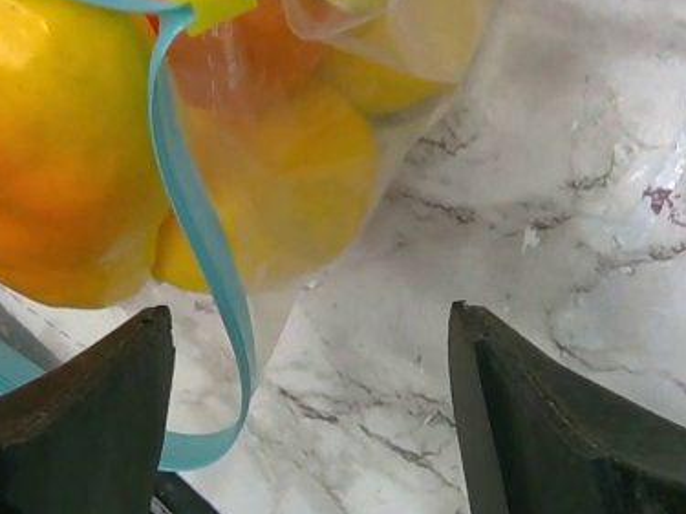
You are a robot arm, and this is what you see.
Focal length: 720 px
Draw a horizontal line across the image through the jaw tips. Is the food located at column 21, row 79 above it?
yes

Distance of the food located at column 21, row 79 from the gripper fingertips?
around 73 millimeters

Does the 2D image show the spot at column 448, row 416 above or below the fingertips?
below

